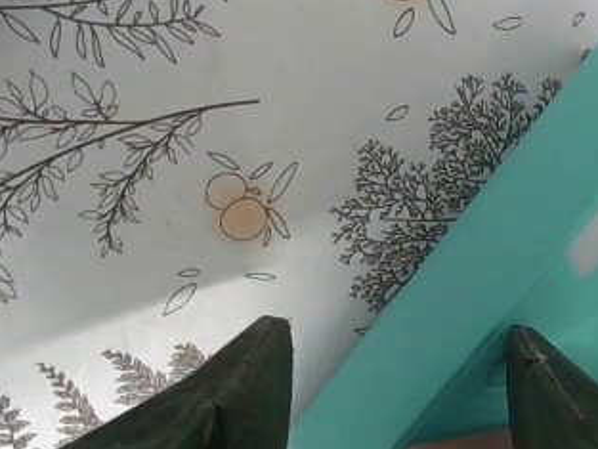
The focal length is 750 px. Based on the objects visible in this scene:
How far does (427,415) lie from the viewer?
0.472 ft

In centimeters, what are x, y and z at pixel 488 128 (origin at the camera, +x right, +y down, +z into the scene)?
(4.5, -2.3, 17.5)

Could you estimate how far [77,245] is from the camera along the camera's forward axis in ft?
0.509

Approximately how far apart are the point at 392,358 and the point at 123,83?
0.078 meters

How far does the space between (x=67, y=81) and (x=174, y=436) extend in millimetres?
82

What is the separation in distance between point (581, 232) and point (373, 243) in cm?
5.3

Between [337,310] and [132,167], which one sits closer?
[132,167]

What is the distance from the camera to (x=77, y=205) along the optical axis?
153 mm

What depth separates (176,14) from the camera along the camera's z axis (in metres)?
0.147

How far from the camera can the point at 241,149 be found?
15.9cm

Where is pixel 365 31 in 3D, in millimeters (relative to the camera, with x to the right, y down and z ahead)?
(14, -41, 158)

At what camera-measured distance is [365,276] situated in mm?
177

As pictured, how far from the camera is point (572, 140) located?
0.145 m

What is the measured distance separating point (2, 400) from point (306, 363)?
0.215ft

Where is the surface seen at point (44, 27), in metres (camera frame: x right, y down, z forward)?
(-0.045, -0.035, 0.141)

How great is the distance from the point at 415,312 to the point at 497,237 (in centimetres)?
2.5

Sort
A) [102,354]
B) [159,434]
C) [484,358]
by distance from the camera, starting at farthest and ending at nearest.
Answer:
[102,354], [484,358], [159,434]

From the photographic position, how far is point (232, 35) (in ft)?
0.495

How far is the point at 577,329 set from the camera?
0.146m

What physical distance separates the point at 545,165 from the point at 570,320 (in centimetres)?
3.2

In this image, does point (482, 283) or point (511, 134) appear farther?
point (511, 134)

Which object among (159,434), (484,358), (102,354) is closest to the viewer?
(159,434)

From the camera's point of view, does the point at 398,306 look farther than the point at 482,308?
Yes
